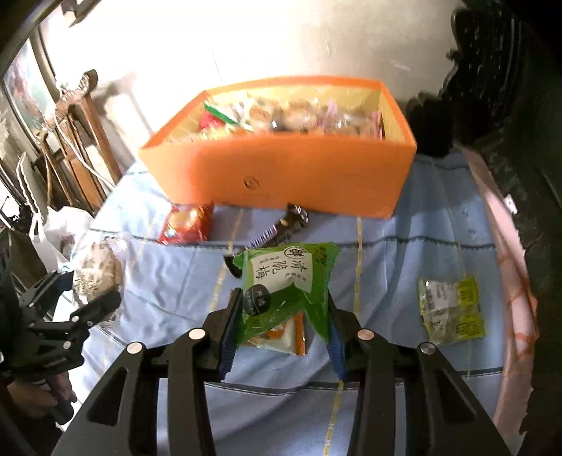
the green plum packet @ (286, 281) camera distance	4.2 inches.
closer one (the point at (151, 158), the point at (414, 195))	The point at (151, 158).
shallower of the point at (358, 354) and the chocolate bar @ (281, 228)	The point at (358, 354).
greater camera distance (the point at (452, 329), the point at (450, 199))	The point at (450, 199).
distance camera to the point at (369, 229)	9.9 inches.
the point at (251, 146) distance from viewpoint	7.8 inches.
